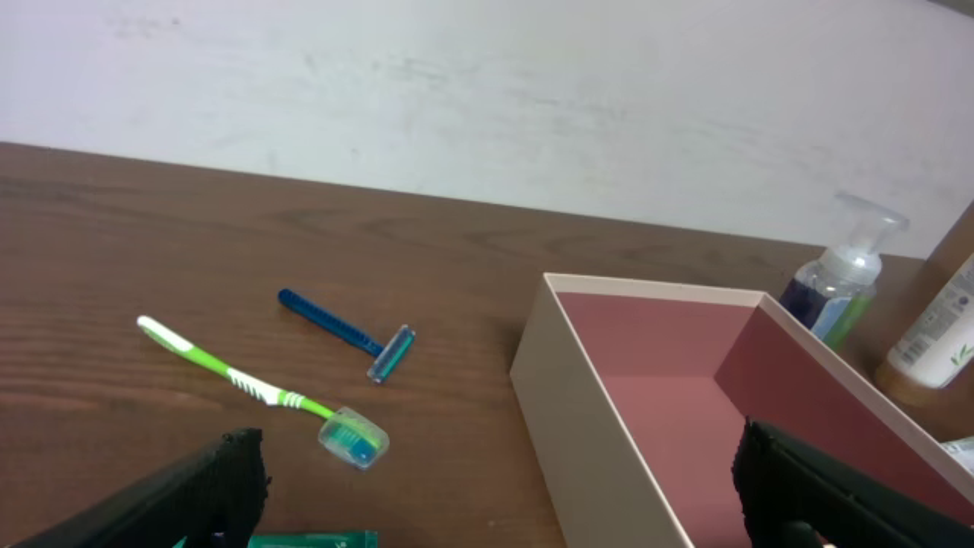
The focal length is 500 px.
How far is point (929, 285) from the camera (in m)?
0.773
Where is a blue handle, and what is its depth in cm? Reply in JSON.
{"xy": [302, 306], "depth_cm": 37.8}
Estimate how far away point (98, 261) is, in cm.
38.2
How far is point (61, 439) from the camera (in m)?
0.258
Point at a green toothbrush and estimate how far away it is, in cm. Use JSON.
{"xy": [353, 439], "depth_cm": 28.7}
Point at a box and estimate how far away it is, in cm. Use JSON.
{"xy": [655, 360], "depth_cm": 40.9}
